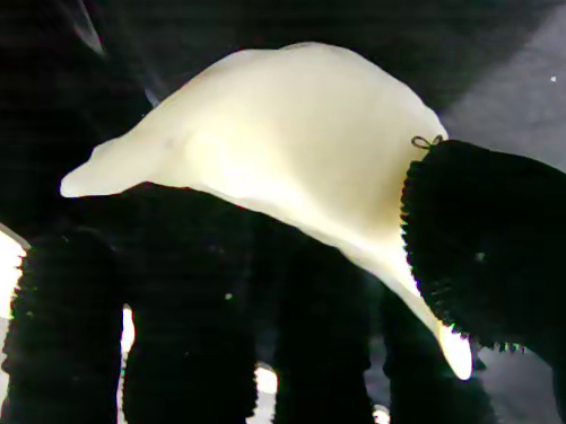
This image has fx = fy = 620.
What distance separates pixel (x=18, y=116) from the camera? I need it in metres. 0.10 m.
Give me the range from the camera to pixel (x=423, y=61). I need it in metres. 0.09 m.
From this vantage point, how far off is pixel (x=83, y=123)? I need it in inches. 4 in.
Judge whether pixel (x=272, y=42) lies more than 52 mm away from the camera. Yes.
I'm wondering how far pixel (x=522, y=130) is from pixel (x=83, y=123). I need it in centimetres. 7 cm.
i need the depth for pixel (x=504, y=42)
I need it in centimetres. 8 cm.
